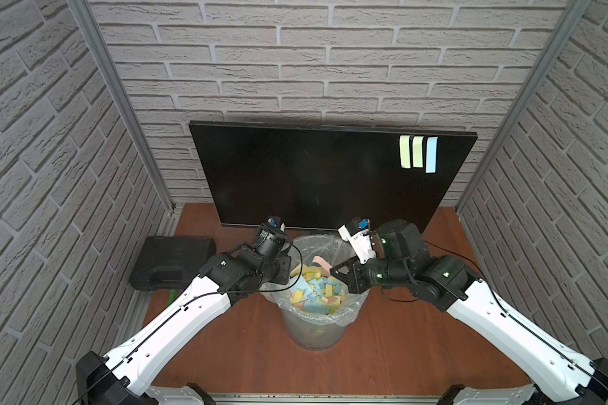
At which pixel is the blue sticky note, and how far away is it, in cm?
(432, 141), 64.6 cm
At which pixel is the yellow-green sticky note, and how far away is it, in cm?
(417, 141), 65.1 cm
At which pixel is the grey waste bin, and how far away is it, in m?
(306, 334), 0.770 m
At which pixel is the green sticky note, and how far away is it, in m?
(404, 140), 0.649 m
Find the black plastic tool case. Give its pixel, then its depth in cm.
(158, 266), 95.9 cm
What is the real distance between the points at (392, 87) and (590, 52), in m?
0.45
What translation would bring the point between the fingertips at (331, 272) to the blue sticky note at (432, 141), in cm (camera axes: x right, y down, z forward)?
20.7, -28.3, -5.6
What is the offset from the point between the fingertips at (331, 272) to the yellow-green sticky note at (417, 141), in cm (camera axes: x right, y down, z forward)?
17.9, -28.6, -5.0
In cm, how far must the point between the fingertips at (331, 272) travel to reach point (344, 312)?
9.7
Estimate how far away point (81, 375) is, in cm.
40.1
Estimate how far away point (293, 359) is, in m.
0.86
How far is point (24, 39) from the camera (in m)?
0.59
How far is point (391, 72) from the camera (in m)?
0.87
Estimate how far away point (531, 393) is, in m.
0.50
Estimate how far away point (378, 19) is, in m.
0.76
